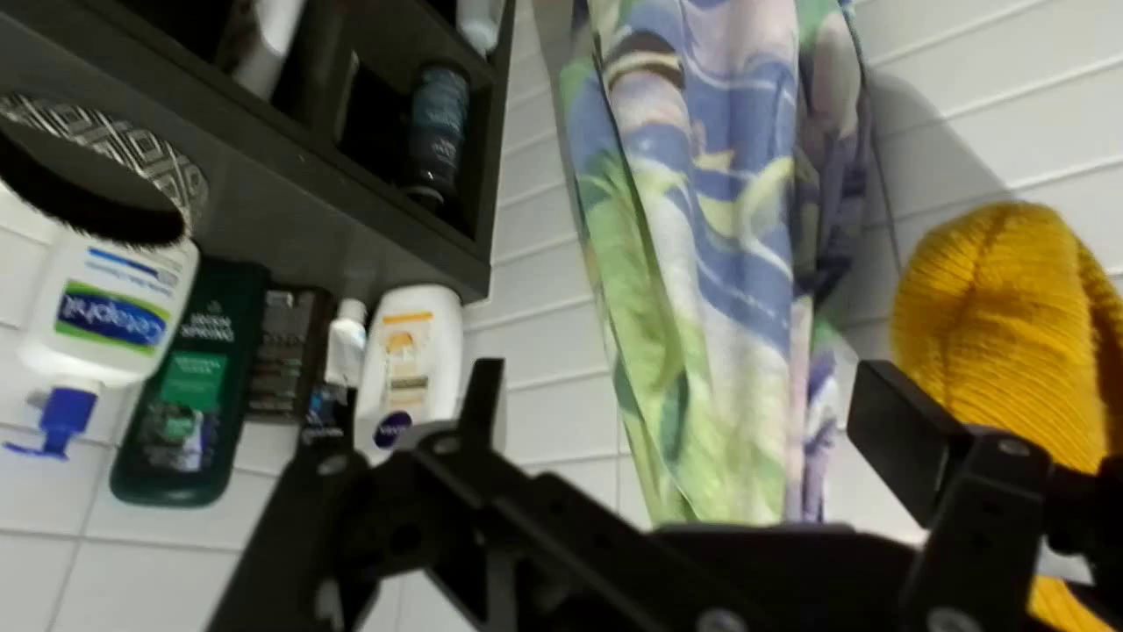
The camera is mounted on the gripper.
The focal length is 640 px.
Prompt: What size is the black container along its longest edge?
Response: Roughly 13.7 cm.

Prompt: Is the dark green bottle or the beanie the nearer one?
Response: Looks like the beanie.

